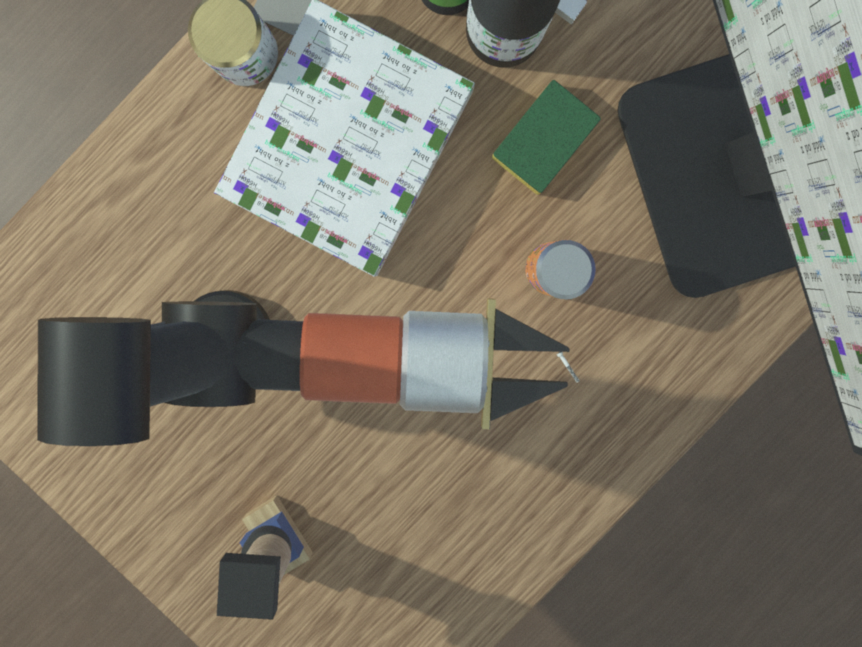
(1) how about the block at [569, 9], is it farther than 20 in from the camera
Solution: yep
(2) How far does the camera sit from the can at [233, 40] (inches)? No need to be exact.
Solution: approximately 42 in
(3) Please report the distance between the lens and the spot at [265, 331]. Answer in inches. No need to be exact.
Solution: approximately 35 in
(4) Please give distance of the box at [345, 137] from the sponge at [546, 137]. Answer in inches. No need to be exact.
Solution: approximately 8 in
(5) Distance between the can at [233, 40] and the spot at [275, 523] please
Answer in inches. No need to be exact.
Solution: approximately 18 in
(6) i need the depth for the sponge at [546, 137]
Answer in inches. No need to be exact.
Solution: approximately 46 in
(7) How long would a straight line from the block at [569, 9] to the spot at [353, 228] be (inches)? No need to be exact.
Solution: approximately 12 in
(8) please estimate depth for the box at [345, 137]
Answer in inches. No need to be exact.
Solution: approximately 45 in
